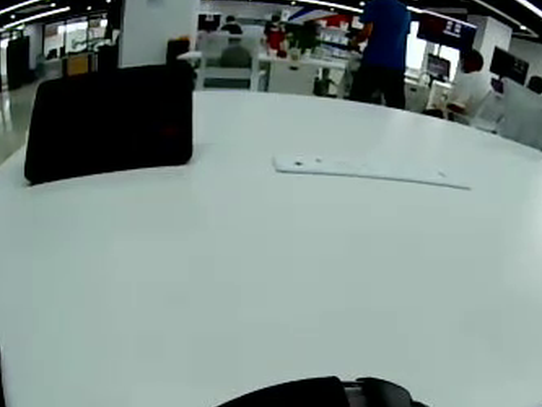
Between the point at 238,363 and the point at 528,49, which is nearer the lens?
The point at 238,363
Between the point at 384,7 and the point at 430,90, which is nearer the lens?
The point at 384,7
Between the point at 401,75 and the point at 305,83, which is nearer the lens?
The point at 401,75
What's the depth of the point at 67,282 in this frame?
0.7 feet
